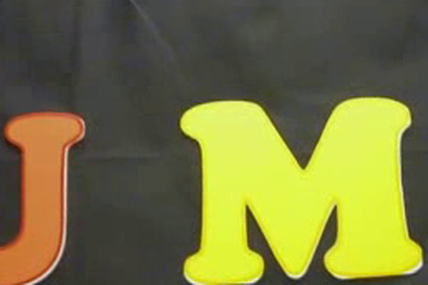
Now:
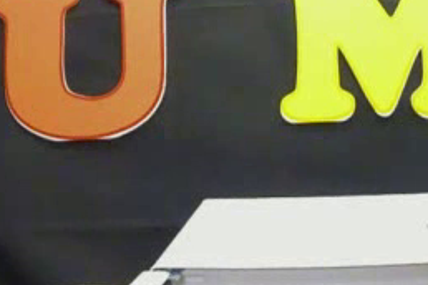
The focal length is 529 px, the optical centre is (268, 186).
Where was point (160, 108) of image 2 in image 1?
[59, 264]
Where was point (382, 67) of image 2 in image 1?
[293, 225]
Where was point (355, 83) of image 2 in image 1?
[264, 243]
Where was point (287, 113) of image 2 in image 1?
[191, 275]
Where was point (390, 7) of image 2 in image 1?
[303, 158]
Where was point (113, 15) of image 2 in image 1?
[15, 162]
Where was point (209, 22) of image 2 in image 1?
[113, 174]
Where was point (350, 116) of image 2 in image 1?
[259, 278]
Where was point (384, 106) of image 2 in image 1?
[295, 267]
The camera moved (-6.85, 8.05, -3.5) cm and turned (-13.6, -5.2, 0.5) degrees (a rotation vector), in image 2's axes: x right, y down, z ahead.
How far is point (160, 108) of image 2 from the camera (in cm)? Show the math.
Same point in image 1: (59, 264)
Lens distortion: too large to triangulate
Depth by eye ≈ 75.4 cm
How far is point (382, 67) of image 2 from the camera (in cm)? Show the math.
Same point in image 1: (293, 225)
Lens distortion: too large to triangulate
Depth by eye ≈ 75.2 cm
